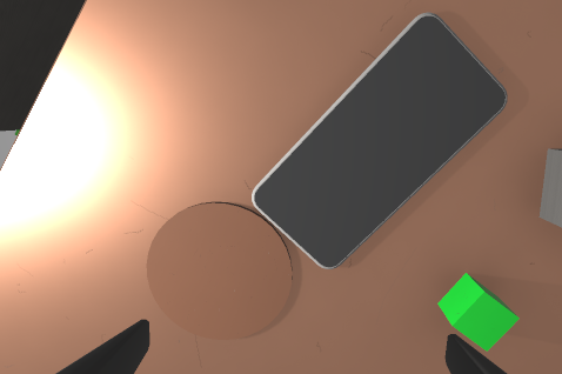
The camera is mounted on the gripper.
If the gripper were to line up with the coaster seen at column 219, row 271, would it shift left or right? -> I'm going with left.
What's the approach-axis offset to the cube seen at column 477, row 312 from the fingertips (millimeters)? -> 92 millimeters.
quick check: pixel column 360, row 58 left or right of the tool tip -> Looks like right.
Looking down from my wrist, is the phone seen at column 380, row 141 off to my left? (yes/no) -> No
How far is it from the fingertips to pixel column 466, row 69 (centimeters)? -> Roughly 17.5 centimeters.
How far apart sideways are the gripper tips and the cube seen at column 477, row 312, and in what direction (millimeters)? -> Best guess: 103 millimeters right.
